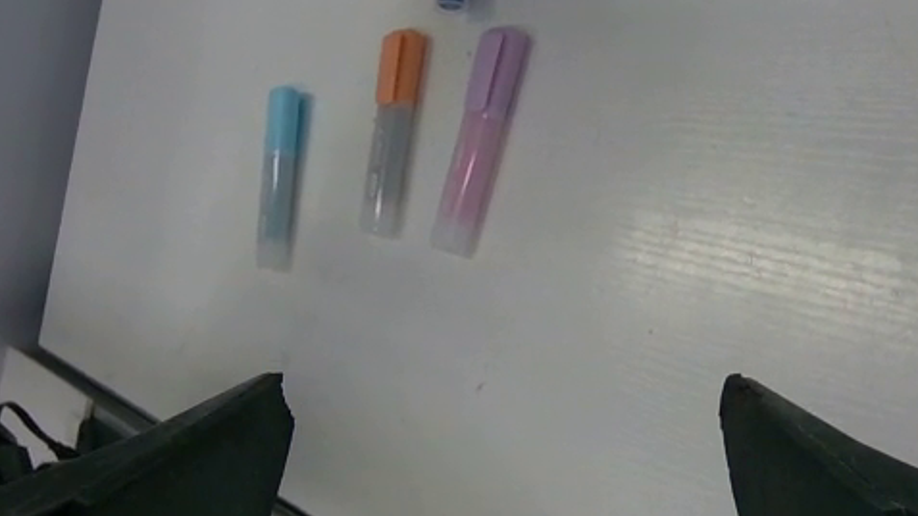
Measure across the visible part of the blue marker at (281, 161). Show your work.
Physical size ≈ 11.6 cm
Edge pixels: (273, 268), (288, 88)
Apparent size = sqrt((288 - 273)^2 + (268 - 88)^2) = 181 px
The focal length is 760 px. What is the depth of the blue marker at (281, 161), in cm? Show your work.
Depth = focal length * physical size / apparent size = 760 * 11.6 / 181 = 48.7 cm
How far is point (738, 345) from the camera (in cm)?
30.2
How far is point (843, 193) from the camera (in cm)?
28.2
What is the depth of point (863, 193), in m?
0.28
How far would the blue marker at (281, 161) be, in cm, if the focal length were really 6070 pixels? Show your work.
Depth = focal length * physical size / apparent size = 6070 * 11.6 / 181 = 389.0 cm
